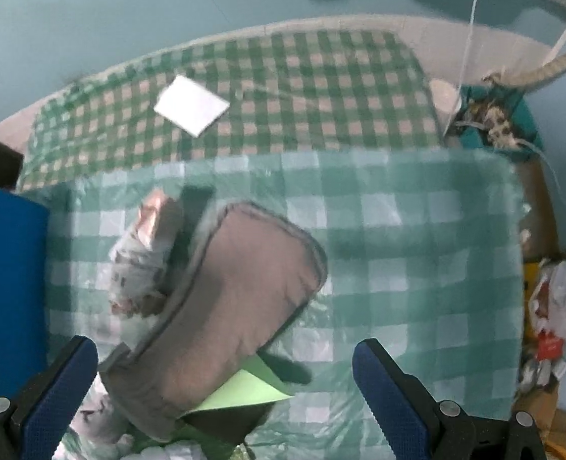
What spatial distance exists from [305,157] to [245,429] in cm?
24.9

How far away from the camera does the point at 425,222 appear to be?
0.272 metres

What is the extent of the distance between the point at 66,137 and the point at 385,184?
0.895 m

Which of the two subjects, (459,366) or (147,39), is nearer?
(459,366)

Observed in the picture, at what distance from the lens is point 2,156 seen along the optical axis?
855 millimetres

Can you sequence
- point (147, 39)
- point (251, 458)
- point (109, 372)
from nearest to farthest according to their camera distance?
point (109, 372) → point (251, 458) → point (147, 39)

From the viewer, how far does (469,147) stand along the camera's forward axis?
915 mm

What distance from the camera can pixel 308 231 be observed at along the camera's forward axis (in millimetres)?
281

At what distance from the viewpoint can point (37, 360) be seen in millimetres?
252

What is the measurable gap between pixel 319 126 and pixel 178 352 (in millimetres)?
582

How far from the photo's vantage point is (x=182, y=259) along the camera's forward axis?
28.5 cm

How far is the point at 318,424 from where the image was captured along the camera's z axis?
0.239m

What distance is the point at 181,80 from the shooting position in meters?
0.709

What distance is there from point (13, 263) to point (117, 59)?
0.706 meters

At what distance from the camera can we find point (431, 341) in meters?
0.248

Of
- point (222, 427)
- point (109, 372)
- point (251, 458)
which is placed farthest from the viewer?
point (251, 458)

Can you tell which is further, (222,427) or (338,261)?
(338,261)

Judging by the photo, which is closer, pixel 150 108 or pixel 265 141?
pixel 265 141

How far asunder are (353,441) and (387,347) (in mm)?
92

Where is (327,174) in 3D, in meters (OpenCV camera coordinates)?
(0.043, -0.052, 0.291)

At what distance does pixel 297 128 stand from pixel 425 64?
0.545 meters

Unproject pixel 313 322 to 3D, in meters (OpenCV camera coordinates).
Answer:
(0.028, 0.080, 0.262)

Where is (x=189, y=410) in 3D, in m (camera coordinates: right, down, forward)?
(-0.067, 0.139, 0.202)
